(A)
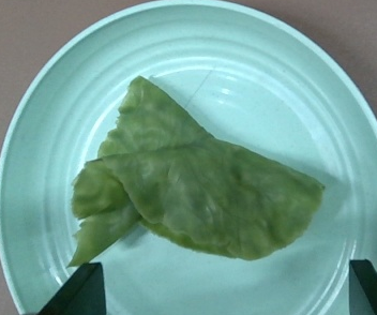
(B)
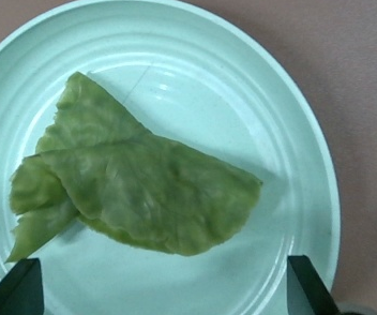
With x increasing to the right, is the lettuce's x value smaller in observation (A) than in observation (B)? No
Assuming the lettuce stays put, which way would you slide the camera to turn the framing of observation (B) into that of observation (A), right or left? Left
